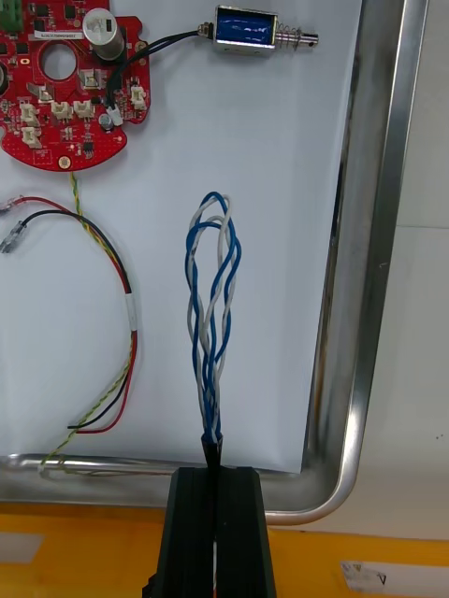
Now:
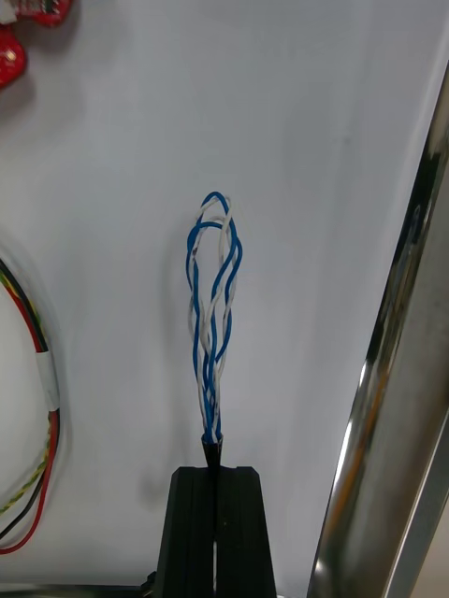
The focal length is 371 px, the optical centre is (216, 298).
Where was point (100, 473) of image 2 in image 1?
[161, 374]
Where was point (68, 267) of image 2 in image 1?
[143, 244]
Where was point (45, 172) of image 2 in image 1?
[132, 193]
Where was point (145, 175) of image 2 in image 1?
[183, 191]
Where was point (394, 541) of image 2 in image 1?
[344, 408]
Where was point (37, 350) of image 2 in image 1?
[126, 292]
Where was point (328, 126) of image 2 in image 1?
[281, 158]
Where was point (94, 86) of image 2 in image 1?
[157, 148]
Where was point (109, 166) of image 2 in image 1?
[165, 188]
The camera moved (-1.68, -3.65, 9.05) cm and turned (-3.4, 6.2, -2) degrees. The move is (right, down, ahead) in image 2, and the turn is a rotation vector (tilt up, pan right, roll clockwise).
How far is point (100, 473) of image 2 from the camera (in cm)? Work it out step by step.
In image 1: (161, 374)
Lens distortion: small
With the camera's turn undone = (161, 374) rotated by (3.4, -6.2, 2) degrees = (118, 350)
Shift in y = 350 - 473 = -123 px
Pixels from centre = 350 - 298 = 52 px
Depth = (focal length * move down - pixels from centre * move ahead) / shift = (371 * (-3.65) - 52 * 9.05) / (-123) = (-1354.15 - 470.6) / (-123) = -1824.75 / (-123) = 14.8 cm
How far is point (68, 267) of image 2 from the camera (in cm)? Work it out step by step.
In image 1: (143, 244)
Lens distortion: small
With the camera's turn undone = (143, 244) rotated by (3.4, -6.2, 2) degrees = (102, 216)
Shift in y = 216 - 267 = -51 px
Pixels from centre = 216 - 298 = -82 px
Depth = (focal length * move down - pixels from centre * move ahead) / shift = (371 * (-3.65) - (-82) * 9.05) / (-51) = (-1354.15 - (-742.1)) / (-51) = -612.05 / (-51) = 12.0 cm
